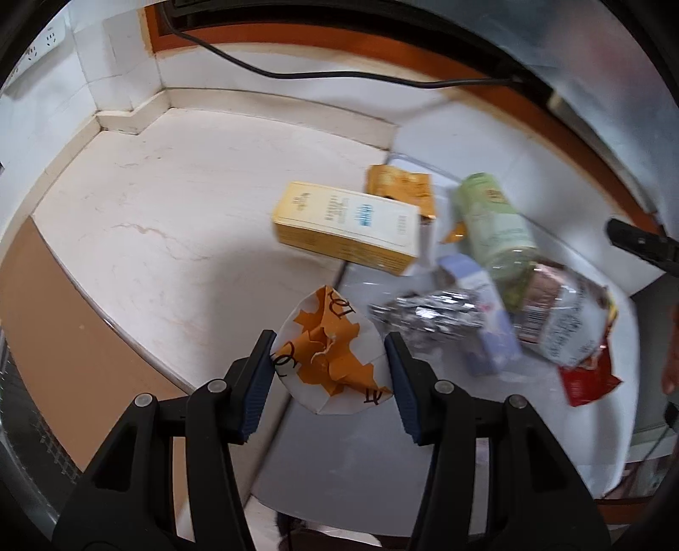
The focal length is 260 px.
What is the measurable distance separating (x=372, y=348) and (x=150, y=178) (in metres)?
0.33

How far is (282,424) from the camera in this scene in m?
0.17

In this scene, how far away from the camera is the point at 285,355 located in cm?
9.6

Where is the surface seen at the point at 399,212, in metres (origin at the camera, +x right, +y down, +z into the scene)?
(0.055, -0.047, 0.212)

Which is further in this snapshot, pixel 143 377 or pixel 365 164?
pixel 365 164

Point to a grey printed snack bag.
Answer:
(569, 322)

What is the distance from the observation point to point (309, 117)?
0.994 ft

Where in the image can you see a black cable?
(339,74)

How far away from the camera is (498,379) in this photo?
19.5 cm

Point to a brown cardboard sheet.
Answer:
(55, 335)

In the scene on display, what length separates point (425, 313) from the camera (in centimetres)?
16.1

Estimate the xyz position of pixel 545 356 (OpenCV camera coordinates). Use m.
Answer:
(0.198, 0.082, 0.175)

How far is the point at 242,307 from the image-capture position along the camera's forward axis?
0.20m

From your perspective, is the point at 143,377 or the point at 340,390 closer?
the point at 340,390

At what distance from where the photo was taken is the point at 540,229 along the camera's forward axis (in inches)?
11.42

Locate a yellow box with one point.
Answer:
(348, 229)

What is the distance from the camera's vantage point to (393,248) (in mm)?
197

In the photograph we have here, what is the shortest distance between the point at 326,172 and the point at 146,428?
28.0 cm

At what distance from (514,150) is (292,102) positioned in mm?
282

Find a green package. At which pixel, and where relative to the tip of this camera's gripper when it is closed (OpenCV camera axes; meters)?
(492,221), offset (0.146, -0.079, 0.077)

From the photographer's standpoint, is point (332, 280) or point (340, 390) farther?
point (332, 280)

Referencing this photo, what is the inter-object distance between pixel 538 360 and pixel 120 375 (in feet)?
1.34

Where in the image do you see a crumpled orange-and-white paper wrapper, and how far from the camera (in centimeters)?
(331, 360), 9.4 centimeters
